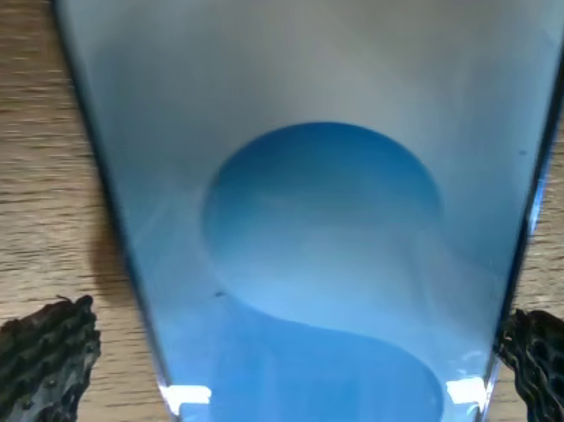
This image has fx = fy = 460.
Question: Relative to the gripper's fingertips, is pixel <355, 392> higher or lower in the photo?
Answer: Lower.

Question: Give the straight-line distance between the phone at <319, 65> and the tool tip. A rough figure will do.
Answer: 2 inches.

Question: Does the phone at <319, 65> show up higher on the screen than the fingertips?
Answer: Yes.

